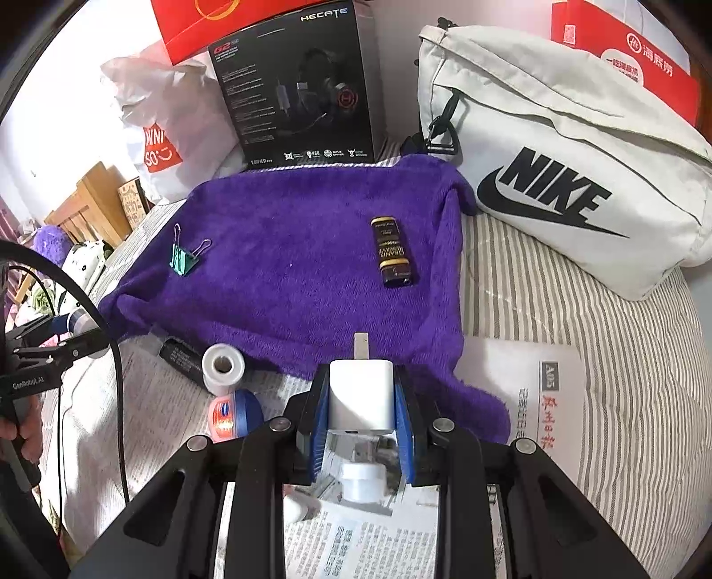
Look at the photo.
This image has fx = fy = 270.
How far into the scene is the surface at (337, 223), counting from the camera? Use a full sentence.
The distance from the camera to the surface at (337, 223) comes out to 260 millimetres.
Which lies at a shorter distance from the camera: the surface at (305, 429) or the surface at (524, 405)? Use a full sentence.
From the camera's viewpoint, the closer of the surface at (305, 429) and the surface at (524, 405) is the surface at (305, 429).
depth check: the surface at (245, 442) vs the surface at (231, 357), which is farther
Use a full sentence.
Comparing the surface at (231, 357) and the surface at (245, 442), the more distant object is the surface at (231, 357).
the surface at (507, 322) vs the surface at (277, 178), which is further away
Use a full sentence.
From the camera's viewpoint, the farther of the surface at (507, 322) and the surface at (277, 178) is the surface at (277, 178).
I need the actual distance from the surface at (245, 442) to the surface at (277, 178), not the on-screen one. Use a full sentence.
The actual distance between the surface at (245, 442) and the surface at (277, 178) is close to 297 millimetres.
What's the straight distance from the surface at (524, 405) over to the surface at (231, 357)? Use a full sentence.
The real-world distance between the surface at (524, 405) and the surface at (231, 357) is approximately 189 millimetres.
